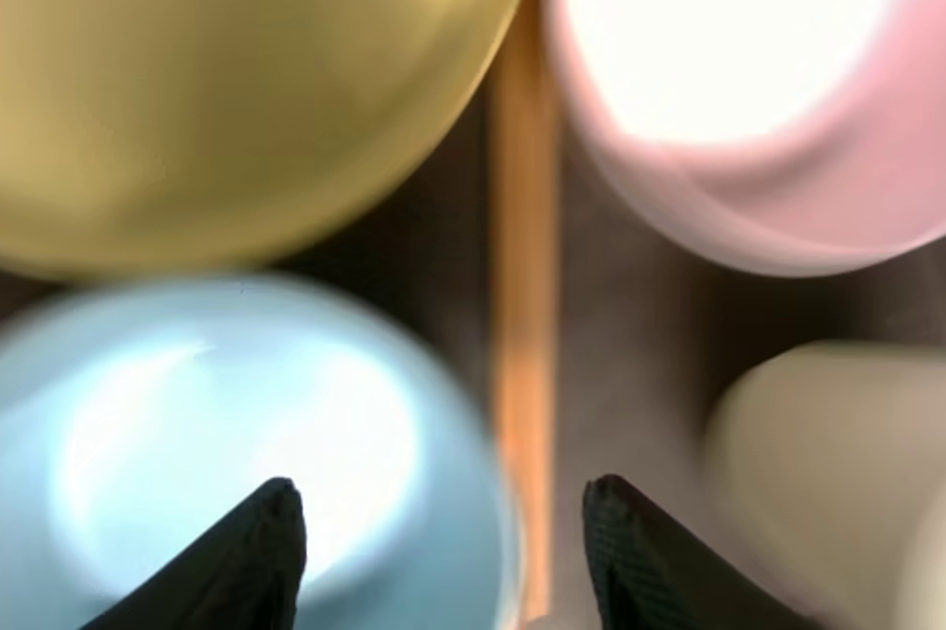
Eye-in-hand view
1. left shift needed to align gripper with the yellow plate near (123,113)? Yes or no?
Yes.
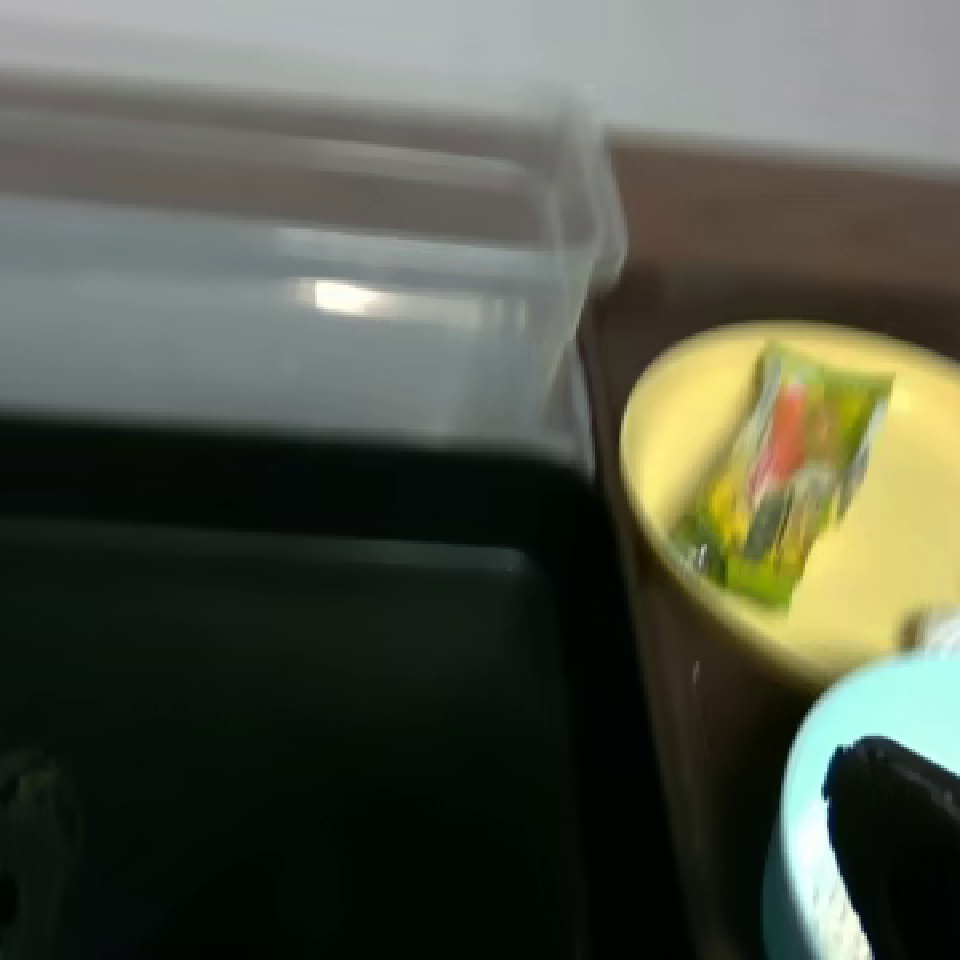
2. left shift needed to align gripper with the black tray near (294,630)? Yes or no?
Yes.
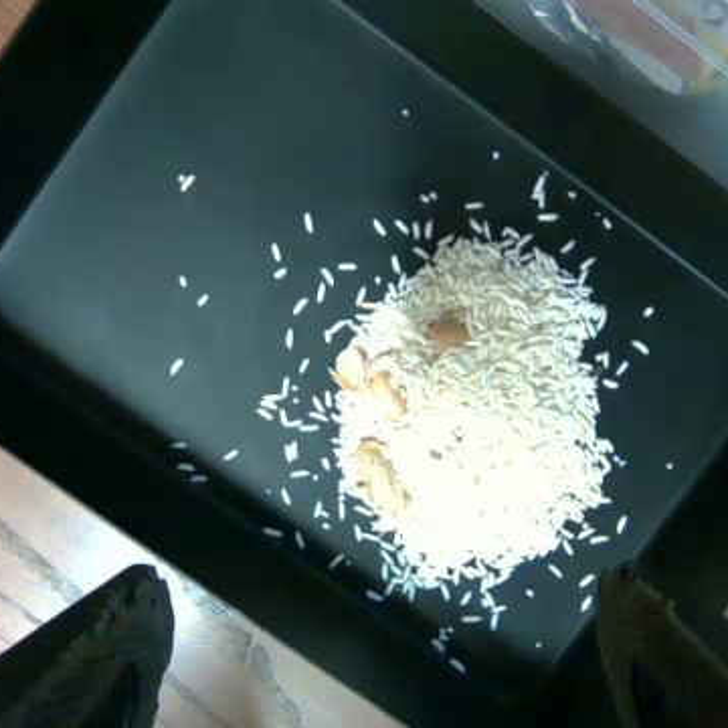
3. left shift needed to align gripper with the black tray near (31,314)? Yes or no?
Yes.
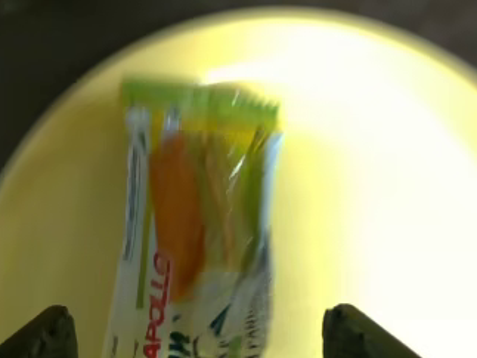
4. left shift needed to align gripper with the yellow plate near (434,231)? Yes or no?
No.
